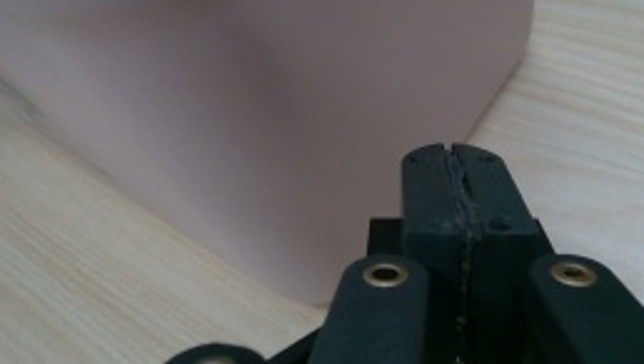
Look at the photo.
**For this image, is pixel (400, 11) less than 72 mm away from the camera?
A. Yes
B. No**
B

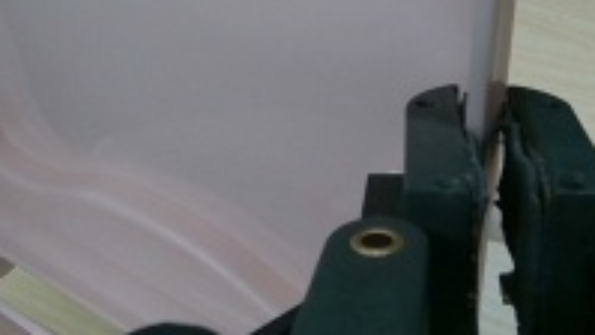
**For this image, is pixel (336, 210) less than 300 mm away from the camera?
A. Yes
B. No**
A

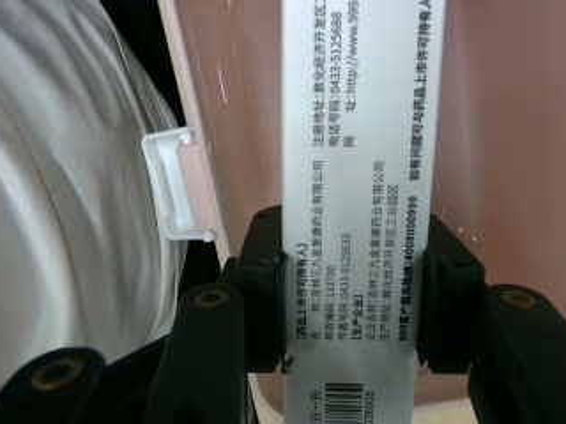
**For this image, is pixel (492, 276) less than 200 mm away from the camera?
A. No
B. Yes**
A

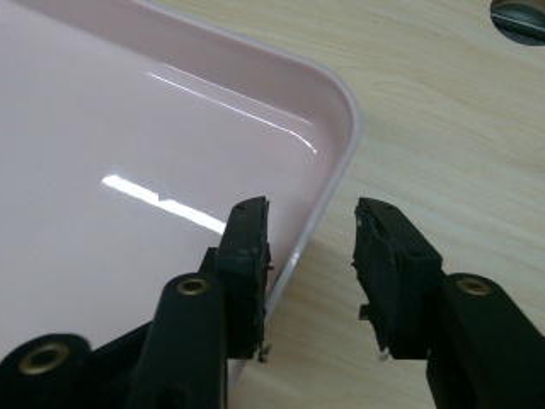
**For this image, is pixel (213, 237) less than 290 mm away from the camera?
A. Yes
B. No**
A

